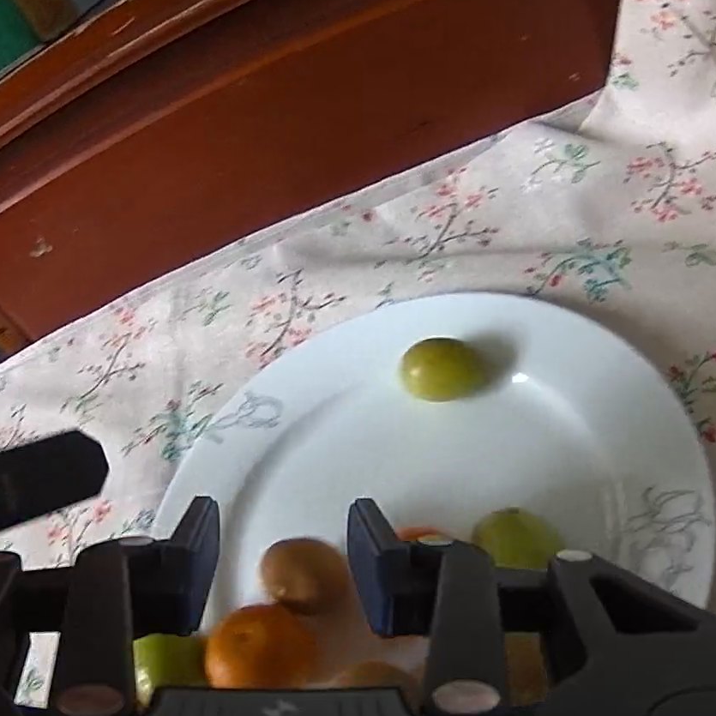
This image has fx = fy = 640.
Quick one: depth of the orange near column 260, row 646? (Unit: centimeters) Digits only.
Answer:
18.1
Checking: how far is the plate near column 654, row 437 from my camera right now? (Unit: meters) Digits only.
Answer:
0.178
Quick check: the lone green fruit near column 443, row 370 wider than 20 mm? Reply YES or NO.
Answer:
YES
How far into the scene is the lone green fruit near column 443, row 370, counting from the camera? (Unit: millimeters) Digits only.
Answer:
236
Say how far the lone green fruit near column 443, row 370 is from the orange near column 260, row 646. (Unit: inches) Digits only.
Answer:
4.8
